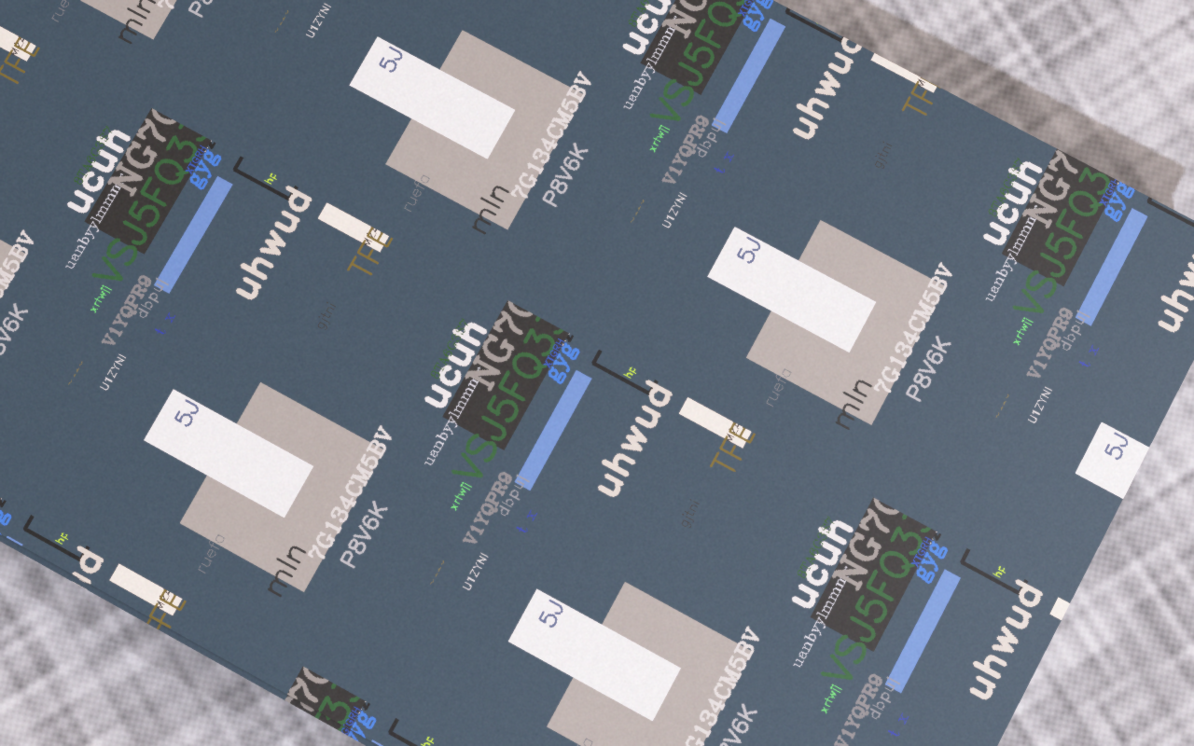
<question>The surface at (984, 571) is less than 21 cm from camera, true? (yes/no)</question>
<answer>No</answer>
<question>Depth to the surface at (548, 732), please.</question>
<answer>26.4 cm</answer>
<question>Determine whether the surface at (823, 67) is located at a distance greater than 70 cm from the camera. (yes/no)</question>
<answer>No</answer>
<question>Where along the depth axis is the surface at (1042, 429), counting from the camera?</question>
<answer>26.9 cm</answer>
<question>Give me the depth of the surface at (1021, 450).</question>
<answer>26.9 cm</answer>
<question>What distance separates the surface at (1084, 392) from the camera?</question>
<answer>27.0 cm</answer>
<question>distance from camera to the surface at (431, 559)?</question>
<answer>26.7 cm</answer>
